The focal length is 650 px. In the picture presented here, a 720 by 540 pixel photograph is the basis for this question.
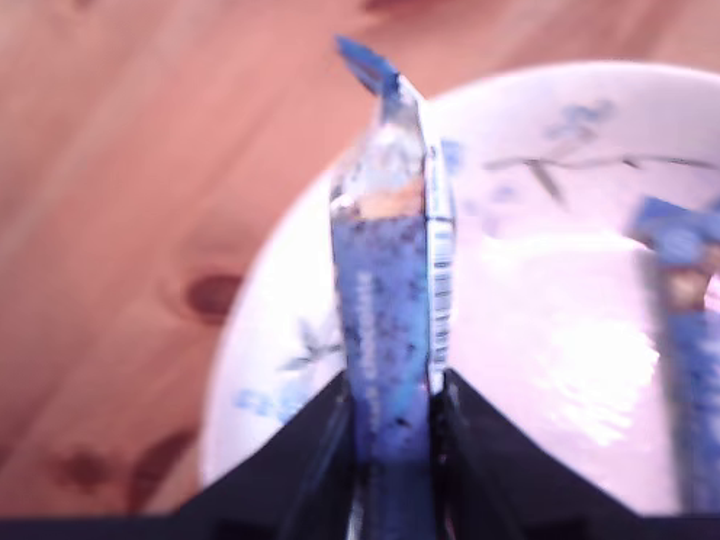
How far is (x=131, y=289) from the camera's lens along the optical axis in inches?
8.67

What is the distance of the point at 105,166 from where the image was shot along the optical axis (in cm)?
23.4

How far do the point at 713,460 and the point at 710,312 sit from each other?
0.111ft

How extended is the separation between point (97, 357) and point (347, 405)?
13.0cm

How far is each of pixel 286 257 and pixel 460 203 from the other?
53 millimetres

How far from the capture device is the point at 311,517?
0.091m

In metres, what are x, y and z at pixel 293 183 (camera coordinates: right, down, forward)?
(-0.022, -0.029, 0.218)

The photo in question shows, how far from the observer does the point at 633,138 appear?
0.176m

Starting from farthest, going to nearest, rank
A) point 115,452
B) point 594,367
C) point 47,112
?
1. point 47,112
2. point 115,452
3. point 594,367

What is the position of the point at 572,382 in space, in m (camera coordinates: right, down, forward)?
(0.058, 0.030, 0.178)

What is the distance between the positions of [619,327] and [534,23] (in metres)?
0.105

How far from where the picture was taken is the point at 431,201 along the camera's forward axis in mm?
113

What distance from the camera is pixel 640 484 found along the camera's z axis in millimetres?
169

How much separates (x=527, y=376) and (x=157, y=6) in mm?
189

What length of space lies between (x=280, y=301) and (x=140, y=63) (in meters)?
0.122

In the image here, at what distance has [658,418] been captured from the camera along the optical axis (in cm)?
17.1

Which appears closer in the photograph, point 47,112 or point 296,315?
point 296,315

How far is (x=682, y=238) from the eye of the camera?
0.165 m

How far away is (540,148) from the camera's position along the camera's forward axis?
18.2 cm

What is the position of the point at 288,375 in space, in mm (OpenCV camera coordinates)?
(-20, 29, 182)

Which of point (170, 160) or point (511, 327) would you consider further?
point (170, 160)

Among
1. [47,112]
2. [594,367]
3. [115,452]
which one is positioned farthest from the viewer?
[47,112]

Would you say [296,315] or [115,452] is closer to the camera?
[296,315]
